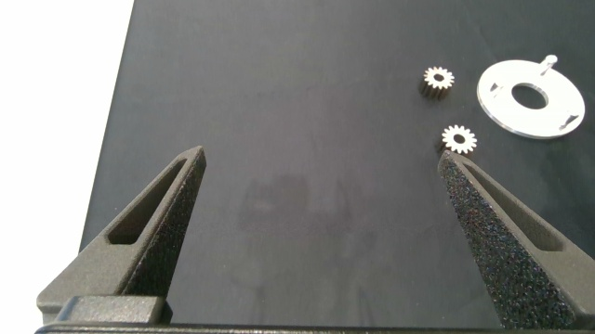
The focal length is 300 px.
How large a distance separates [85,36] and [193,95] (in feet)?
0.823

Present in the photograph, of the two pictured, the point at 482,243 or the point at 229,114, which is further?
the point at 229,114

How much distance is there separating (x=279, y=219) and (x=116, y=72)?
358 mm

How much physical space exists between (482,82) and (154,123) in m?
0.479

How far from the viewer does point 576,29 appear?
0.496 metres

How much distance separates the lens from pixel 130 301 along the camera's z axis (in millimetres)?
61

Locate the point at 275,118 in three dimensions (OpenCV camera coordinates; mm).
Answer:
(-31, -69, 429)

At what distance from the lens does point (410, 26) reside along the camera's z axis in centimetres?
50.9

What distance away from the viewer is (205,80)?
0.464 meters

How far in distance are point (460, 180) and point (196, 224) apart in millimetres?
316

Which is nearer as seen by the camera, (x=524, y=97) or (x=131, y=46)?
(x=524, y=97)

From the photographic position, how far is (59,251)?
34.8 cm

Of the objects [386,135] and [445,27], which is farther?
[445,27]

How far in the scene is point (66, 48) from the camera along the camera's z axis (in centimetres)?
50.3

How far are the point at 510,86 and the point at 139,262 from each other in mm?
523

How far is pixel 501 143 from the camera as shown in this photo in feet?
1.315

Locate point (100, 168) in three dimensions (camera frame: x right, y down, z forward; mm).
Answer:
(-260, 2, 397)

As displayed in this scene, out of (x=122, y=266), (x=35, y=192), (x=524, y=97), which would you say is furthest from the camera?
(x=524, y=97)

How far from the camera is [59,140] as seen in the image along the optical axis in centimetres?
41.9

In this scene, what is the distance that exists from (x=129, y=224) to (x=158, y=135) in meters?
0.371

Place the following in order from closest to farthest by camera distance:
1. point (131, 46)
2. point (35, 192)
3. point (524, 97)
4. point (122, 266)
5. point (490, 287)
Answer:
point (122, 266), point (490, 287), point (35, 192), point (524, 97), point (131, 46)

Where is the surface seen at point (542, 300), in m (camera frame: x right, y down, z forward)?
(0.058, 0.032, 0.071)

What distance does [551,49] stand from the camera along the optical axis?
476mm
